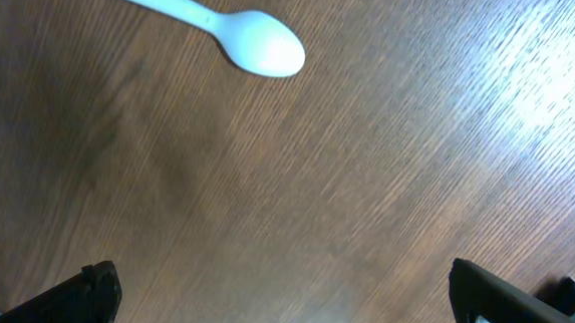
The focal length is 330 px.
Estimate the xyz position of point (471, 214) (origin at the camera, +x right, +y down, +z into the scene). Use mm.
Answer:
(120, 35, 217)

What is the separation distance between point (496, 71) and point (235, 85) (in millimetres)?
155

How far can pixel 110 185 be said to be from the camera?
23.4 cm

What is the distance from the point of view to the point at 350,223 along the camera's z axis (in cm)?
22.6

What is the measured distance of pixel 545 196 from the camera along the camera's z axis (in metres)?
0.210

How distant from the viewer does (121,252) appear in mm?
251

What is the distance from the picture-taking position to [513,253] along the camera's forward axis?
0.223m

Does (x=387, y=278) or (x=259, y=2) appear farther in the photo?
(x=387, y=278)

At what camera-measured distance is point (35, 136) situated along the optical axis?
0.228 meters

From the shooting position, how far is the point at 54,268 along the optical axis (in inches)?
10.28

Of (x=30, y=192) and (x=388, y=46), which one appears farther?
(x=30, y=192)

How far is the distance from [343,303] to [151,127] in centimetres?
19.0

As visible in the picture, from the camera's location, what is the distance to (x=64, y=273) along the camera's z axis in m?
0.262

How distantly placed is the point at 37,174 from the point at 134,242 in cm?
8.9

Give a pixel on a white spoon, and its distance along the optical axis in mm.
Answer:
(249, 36), 187 mm

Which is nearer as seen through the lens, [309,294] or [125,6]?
[125,6]

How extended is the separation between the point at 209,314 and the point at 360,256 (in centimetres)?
13.1

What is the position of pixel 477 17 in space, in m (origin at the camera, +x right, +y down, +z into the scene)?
(0.106, -0.080, 0.184)
